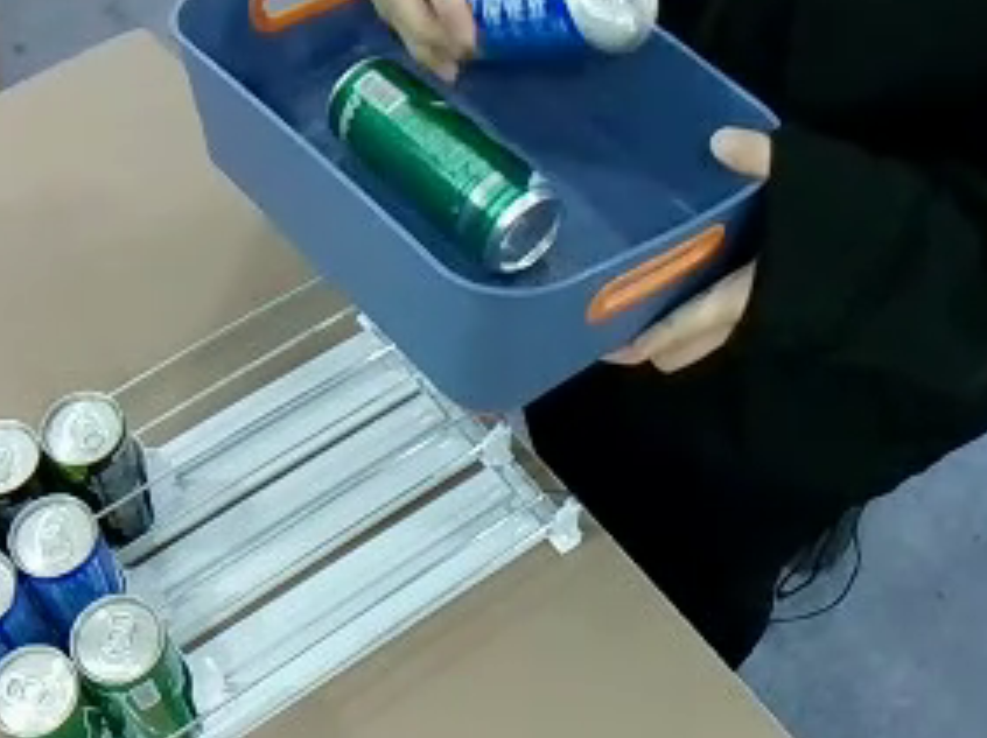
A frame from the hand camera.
the green can seen at (439, 159) width, estimated ... 5.1 centimetres
